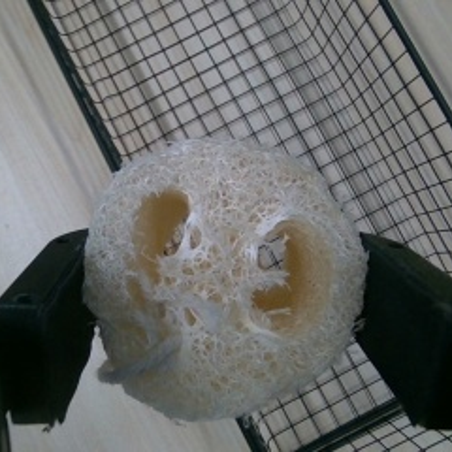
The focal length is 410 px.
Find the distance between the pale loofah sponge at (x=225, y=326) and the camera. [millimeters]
I'd say 78 millimeters.
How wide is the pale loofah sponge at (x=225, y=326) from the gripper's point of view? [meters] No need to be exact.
roughly 0.06 meters
